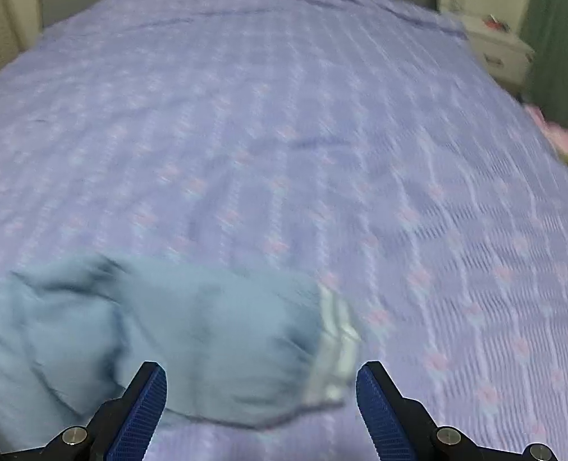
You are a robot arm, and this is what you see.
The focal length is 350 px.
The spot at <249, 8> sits 0.897 meters from the camera.
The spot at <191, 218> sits 0.380 meters from the camera.
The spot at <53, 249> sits 0.350 meters from the camera.
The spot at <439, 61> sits 0.723 meters from the camera.
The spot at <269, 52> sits 0.665 meters from the camera.
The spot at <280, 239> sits 0.366 meters from the camera.
